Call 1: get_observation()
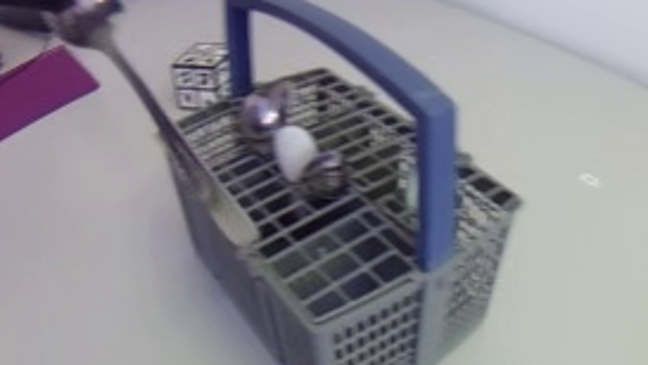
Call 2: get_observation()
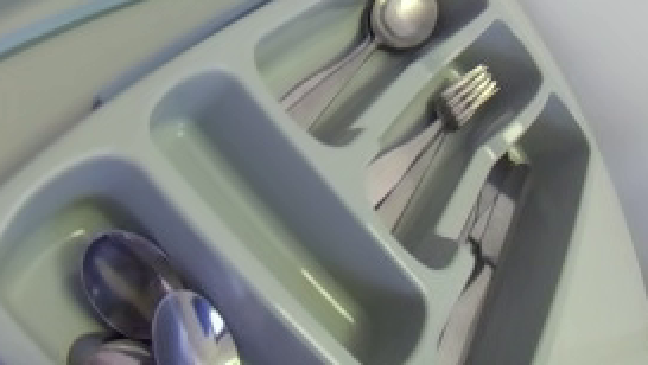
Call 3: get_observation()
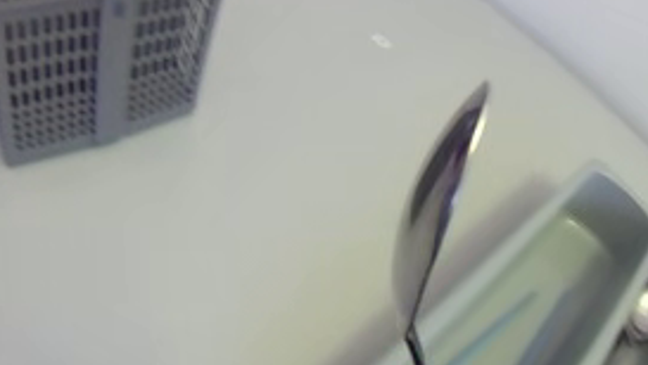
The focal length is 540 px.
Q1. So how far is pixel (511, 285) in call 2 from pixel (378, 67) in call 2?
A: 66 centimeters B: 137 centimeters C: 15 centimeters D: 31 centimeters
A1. C

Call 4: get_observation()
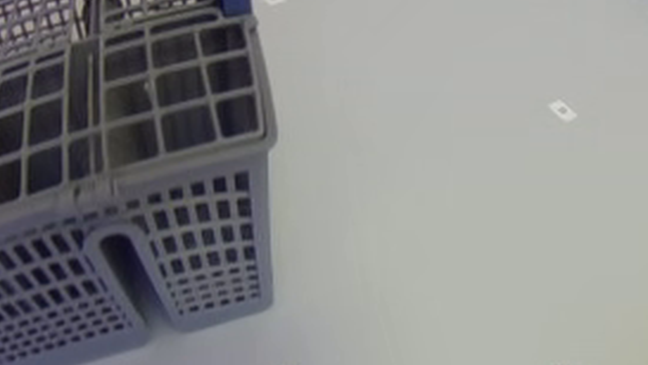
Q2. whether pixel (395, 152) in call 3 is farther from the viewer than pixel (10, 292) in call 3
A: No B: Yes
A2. B

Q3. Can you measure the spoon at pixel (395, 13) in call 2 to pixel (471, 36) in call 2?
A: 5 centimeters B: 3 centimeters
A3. A

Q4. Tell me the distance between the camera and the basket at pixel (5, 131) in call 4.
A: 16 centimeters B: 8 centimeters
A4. A

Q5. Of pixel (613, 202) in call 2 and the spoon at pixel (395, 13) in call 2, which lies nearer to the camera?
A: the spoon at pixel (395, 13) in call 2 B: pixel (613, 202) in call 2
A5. A

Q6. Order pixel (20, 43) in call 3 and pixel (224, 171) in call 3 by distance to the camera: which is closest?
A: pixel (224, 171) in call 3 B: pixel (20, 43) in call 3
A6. B

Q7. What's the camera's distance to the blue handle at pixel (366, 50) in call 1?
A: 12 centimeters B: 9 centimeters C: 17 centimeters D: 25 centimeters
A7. D

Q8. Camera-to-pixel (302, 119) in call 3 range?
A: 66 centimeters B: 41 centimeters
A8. B

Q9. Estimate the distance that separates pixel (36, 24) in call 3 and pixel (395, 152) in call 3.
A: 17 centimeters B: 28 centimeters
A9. B

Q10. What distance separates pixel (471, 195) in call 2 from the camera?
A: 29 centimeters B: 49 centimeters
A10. A

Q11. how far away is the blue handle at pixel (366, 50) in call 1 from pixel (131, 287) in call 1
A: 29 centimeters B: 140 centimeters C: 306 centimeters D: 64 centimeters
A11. A

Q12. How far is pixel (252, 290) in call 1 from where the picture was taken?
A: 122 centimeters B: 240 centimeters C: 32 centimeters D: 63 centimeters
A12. C

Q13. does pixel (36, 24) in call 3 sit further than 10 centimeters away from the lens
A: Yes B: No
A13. A

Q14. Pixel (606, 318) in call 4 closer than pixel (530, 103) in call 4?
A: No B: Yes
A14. B

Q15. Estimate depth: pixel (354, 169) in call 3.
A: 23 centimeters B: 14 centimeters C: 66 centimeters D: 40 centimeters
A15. D

